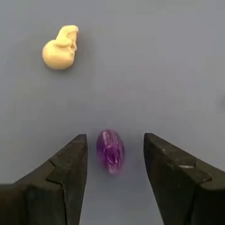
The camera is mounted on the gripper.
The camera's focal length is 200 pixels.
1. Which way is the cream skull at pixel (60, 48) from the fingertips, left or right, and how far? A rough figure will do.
About 3 centimeters left.
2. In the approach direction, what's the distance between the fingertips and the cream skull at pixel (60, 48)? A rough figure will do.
1 centimeter in the pointing direction.
